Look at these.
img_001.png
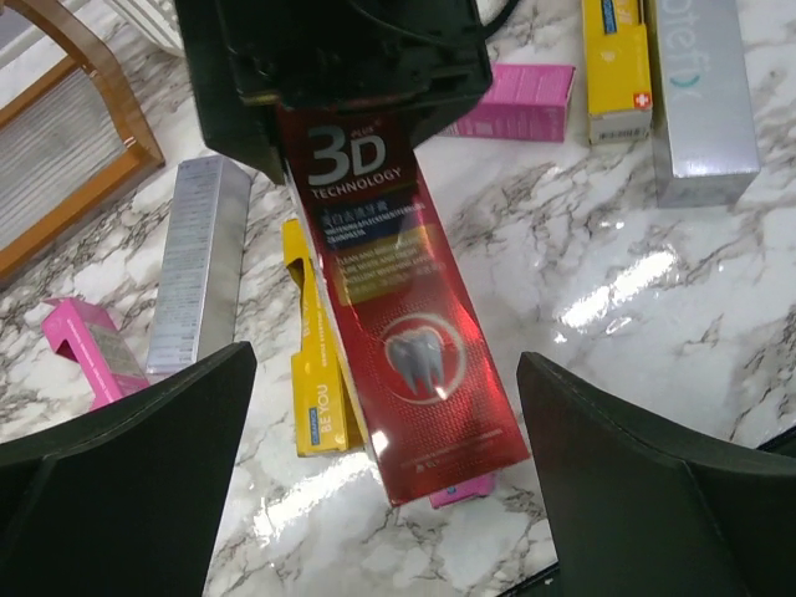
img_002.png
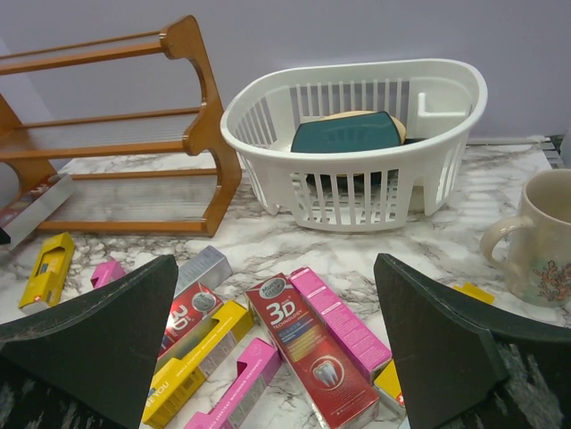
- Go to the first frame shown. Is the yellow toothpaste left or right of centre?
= right
